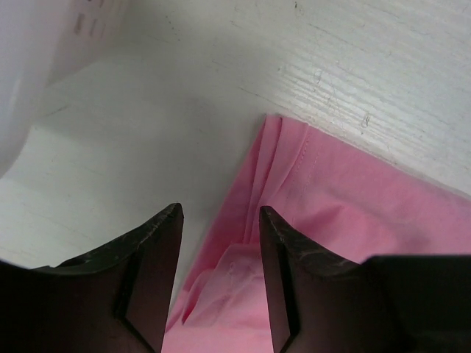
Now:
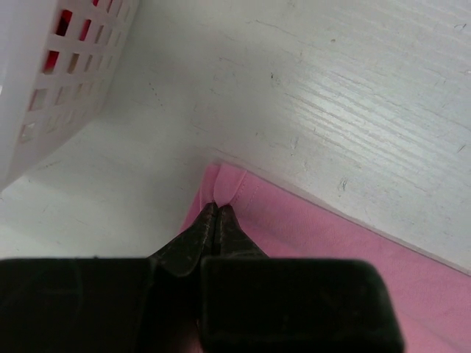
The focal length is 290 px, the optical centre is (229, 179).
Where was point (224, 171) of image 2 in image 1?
moved
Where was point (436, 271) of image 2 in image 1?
[456, 207]
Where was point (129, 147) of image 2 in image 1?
[145, 87]
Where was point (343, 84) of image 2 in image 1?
[368, 12]
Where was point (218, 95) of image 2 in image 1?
[240, 28]
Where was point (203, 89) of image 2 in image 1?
[223, 21]
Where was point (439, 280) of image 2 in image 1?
[458, 216]
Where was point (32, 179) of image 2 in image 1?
[39, 126]
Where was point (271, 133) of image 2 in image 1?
[294, 67]
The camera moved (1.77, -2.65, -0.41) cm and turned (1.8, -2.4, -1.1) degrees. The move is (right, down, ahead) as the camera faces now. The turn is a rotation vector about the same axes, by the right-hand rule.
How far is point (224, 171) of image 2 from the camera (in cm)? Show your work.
In image 1: it moved, so can't triangulate
Depth by eye ≈ 15.3 cm
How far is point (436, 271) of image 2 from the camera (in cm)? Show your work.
In image 1: (456, 207)
Lens distortion: small
Corrected for the turn = (456, 207) rotated by (-1.8, 2.4, 1.1) degrees = (477, 222)
Disparity in y = 222 - 271 = -49 px
Pixels from centre = 222 - 179 = 43 px
Depth = (focal length * move down - pixels from centre * move ahead) / disparity = (290 * (-2.65) - 43 * (-0.41)) / (-49) = (-768.5 - (-17.63)) / (-49) = -750.87 / (-49) = 15.3 cm
